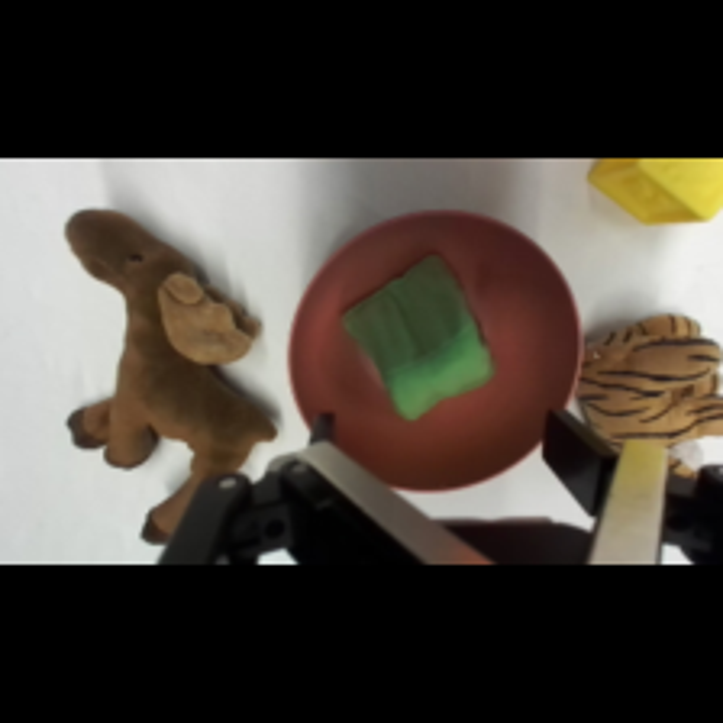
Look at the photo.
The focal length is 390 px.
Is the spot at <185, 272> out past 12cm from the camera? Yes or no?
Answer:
Yes
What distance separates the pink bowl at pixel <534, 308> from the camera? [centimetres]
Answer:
Around 25.0cm.
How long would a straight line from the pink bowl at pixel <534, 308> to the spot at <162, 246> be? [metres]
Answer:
I'd say 0.237m.
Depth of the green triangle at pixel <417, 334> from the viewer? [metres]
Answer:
I'd estimate 0.241m.
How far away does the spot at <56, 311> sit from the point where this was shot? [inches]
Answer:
Depth: 11.3in.
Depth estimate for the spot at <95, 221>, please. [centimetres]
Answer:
22.6cm, roughly.
